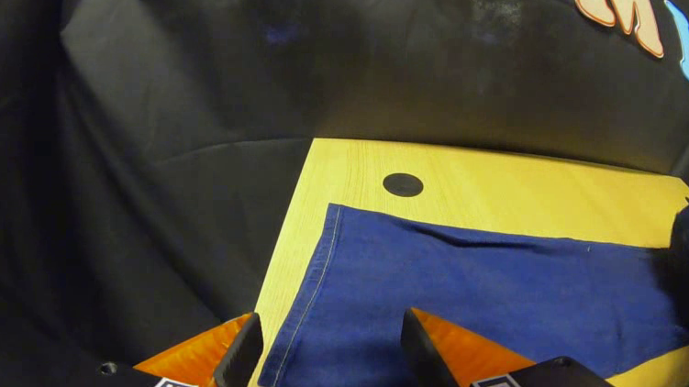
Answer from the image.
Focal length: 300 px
Range to the surface at column 448, row 7 (cm)?
Answer:
31.1cm
From this vantage point, how far off is the surface at column 103, row 198 (cm)?
Answer:
37.9cm
Which lies at the greater depth: the surface at column 108, row 320 or the surface at column 454, row 228?
Answer:
the surface at column 108, row 320
Q: distance between the surface at column 510, row 101 and the surface at column 103, row 198 (cm)?
Answer:
70.7cm
